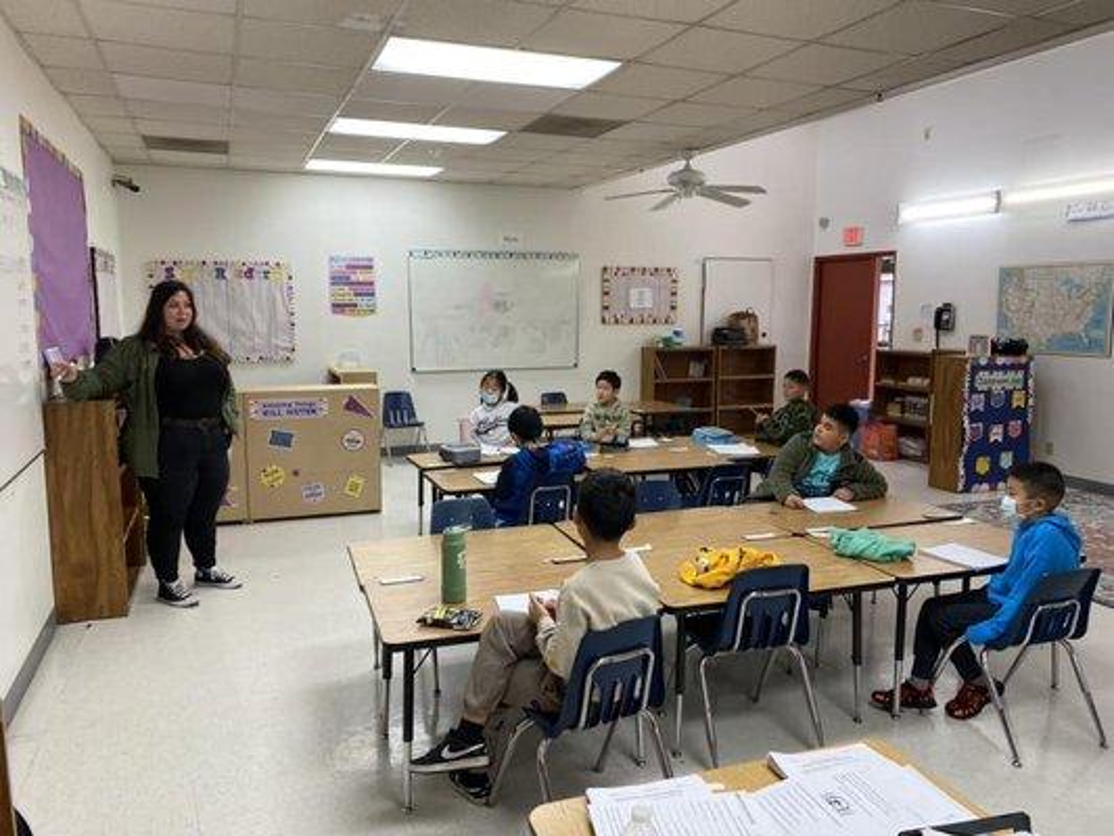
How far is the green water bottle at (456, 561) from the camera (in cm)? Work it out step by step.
Opposite edges: (454, 526), (453, 606)
Real size ≈ 26.1 cm
Apparent size = √((454 − 453)² + (606 − 526)²) = 80 px
Focal length ≈ 800 px
Depth = focal length × real size / apparent size = 800 × 26.1 / 80 = 261.0 cm
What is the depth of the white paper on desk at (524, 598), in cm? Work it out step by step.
Opposite edges: (495, 605), (557, 598)
Real size ≈ 20.2 cm
Apparent size = √((557 − 495)² + (605 − 598)²) = 62 px
Depth = focal length × real size / apparent size = 800 × 20.2 / 62 = 260.6 cm
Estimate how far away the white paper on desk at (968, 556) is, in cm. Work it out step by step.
Opposite edges: (921, 550), (1005, 560)
Real size ≈ 33.0 cm
Apparent size = √((1005 − 921)² + (560 − 550)²) = 85 px
Depth = focal length × real size / apparent size = 800 × 33.0 / 85 = 310.6 cm
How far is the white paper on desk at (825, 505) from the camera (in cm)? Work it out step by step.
Opposite edges: (804, 507), (855, 506)
Real size ≈ 24.6 cm
Apparent size = √((855 − 804)² + (507 − 506)²) = 51 px
Depth = focal length × real size / apparent size = 800 × 24.6 / 51 = 385.9 cm
